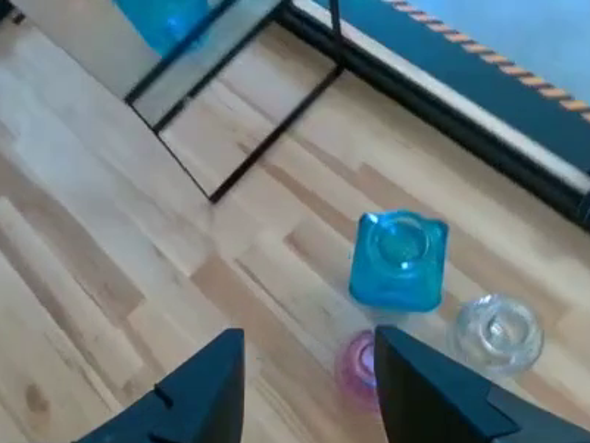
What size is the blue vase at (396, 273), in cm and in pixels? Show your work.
Real size ≈ 7.4 cm
Edges: (393, 310), (404, 210)
Size in the image = sqrt((404 - 393)^2 + (310 - 210)^2) = 101 px
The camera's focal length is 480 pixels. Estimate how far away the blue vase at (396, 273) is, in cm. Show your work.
Distance = focal length * real size / size in the image = 480 * 7.4 / 101 = 35.2 cm
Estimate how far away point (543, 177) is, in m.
0.43
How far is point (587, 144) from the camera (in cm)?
42.5
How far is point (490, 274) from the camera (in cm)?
42.5
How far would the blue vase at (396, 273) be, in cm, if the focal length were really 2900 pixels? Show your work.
Distance = focal length * real size / size in the image = 2900 * 7.4 / 101 = 212.5 cm
